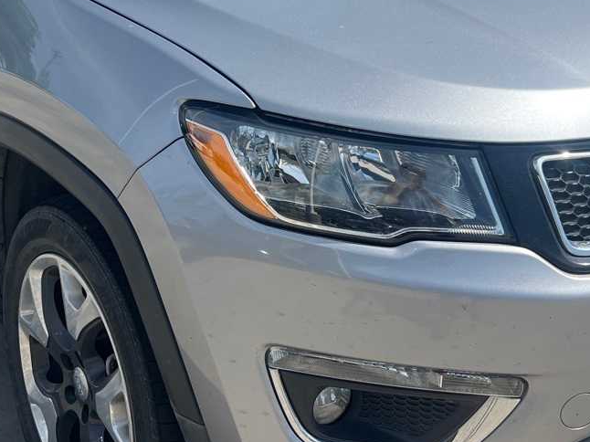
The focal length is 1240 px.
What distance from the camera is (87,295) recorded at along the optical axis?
2587 millimetres

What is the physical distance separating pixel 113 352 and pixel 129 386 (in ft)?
0.48

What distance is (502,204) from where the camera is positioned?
2.03m

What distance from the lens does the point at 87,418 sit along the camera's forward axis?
2.75 m

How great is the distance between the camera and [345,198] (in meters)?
2.07

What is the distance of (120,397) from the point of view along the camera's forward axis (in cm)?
257

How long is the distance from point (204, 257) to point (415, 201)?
38cm

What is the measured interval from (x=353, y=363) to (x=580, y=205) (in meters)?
0.46

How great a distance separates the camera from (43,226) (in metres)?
2.63

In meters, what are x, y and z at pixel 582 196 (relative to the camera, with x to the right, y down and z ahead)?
(0.48, -0.04, 2.06)

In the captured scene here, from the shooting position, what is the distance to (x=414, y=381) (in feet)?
6.77

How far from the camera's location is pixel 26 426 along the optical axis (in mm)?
2980

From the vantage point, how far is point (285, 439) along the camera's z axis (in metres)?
2.15

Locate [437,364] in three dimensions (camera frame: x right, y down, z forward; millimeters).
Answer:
(232, 233, 2027)

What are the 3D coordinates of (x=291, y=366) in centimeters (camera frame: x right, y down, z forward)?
(0, 24, 210)

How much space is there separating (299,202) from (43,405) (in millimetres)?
1107
